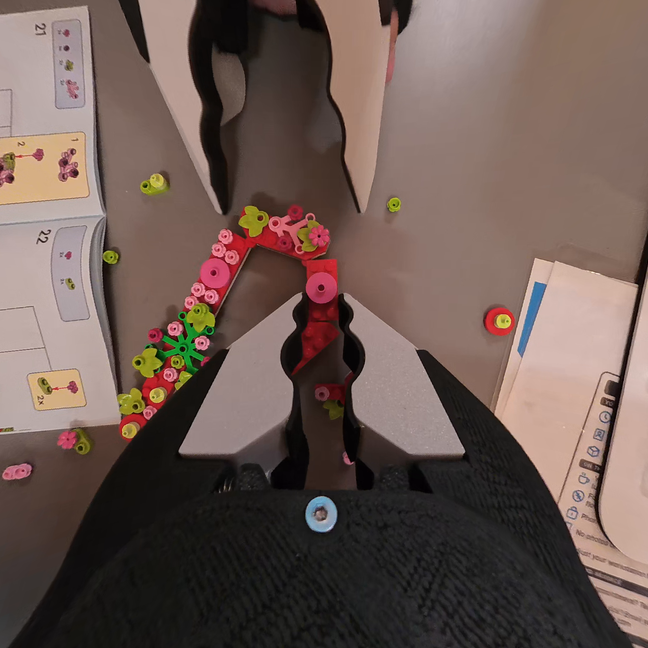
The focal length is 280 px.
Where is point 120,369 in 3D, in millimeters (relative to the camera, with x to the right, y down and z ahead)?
(-122, 27, 167)

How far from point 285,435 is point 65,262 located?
0.555ft

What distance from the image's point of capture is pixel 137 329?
166mm

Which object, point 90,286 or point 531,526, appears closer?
point 531,526

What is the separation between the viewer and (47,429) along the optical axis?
16.6 centimetres

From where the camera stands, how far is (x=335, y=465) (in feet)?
0.538

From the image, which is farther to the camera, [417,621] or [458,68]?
[458,68]

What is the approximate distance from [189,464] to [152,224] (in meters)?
0.156

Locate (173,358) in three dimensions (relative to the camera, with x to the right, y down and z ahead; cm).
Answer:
(-8.3, 1.9, 15.5)

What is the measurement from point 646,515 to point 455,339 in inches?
5.55

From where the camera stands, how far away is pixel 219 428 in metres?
0.070

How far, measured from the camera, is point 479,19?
0.163 meters

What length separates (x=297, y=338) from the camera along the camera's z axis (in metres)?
0.107

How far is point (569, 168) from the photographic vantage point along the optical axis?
0.161 meters

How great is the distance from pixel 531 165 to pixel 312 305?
0.153 meters

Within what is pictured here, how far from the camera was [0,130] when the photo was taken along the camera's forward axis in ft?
0.538

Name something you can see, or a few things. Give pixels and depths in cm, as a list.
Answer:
- magenta round disc (321, 287): 14.3 cm
- lime stud (499, 321): 15.6 cm

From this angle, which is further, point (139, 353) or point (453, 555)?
point (139, 353)
